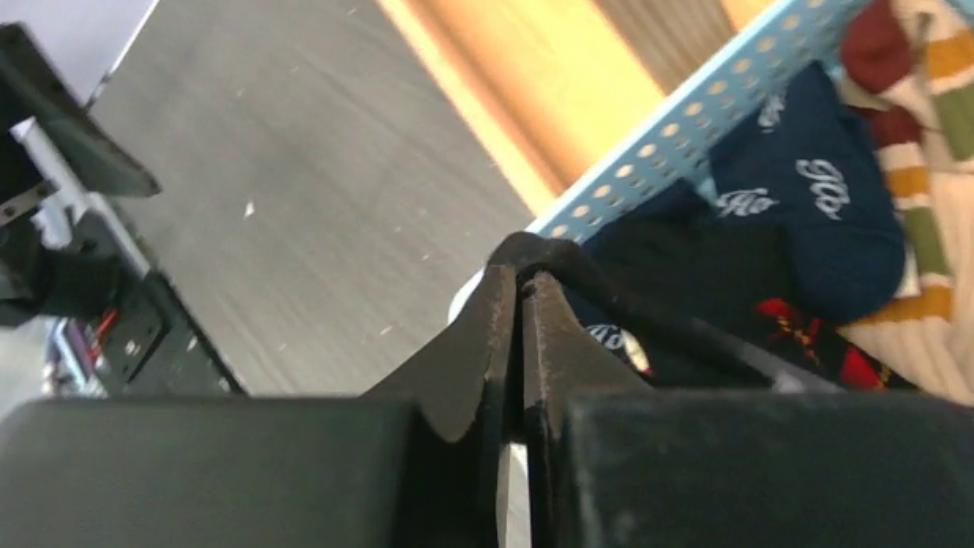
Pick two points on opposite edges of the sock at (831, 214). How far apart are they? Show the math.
True size ~ 10.8 cm
Opposite edges: (749, 117), (896, 291)
Size in the image = sqrt((896 - 749)**2 + (291 - 117)**2) = 228 px
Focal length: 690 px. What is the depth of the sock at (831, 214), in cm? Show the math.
Depth = focal length * true size / size in the image = 690 * 10.8 / 228 = 32.7 cm
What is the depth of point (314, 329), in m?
0.50
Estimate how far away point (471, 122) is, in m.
0.42
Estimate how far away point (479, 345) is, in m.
0.10
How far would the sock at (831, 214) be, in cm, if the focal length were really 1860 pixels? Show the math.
Depth = focal length * true size / size in the image = 1860 * 10.8 / 228 = 88.1 cm
